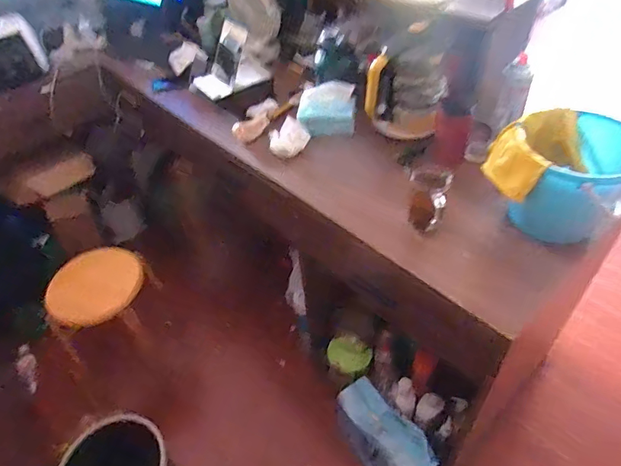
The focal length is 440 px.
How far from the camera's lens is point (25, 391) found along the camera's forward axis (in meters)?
1.669

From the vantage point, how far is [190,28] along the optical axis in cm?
169.8

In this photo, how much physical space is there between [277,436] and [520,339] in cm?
94.7

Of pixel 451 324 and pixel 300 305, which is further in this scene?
pixel 300 305

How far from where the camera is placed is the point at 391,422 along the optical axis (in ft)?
3.924

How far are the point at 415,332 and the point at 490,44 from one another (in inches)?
30.50

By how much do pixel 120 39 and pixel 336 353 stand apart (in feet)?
4.766

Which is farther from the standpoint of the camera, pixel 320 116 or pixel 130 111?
pixel 130 111

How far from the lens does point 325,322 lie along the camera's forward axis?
1.531 meters

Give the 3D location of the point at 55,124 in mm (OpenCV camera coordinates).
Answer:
(-986, -418, 1711)

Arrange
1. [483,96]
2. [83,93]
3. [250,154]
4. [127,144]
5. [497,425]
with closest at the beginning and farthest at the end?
1. [483,96]
2. [250,154]
3. [497,425]
4. [83,93]
5. [127,144]

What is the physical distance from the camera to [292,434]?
165.8 centimetres

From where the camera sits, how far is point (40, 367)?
1.705 m

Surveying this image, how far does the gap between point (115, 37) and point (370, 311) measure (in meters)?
1.444

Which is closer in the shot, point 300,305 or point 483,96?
point 483,96

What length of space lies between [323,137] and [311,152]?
0.049 m

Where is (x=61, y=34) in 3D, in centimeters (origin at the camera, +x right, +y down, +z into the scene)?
(-95.9, -76.6, 170.9)

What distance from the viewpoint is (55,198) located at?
176.5cm

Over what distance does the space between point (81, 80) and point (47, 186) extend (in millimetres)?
434

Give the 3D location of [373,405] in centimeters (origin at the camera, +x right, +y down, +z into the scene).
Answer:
(17.7, 48.1, 123.6)

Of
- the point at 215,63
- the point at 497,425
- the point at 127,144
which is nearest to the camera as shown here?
the point at 215,63

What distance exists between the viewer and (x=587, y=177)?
794 mm

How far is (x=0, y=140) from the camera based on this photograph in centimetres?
164.1
